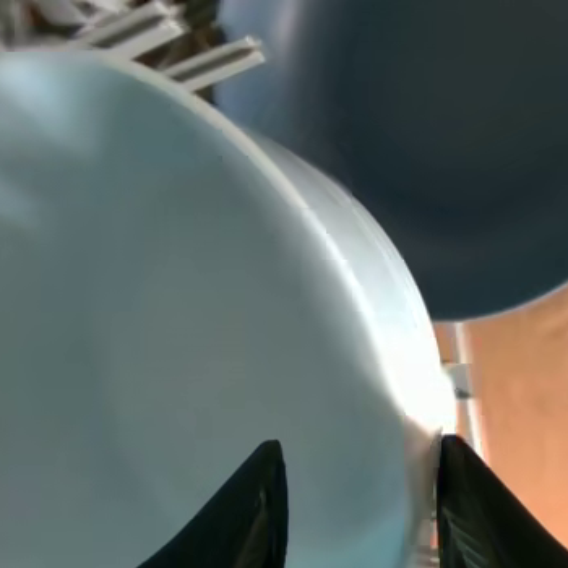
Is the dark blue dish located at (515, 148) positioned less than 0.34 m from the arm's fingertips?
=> yes
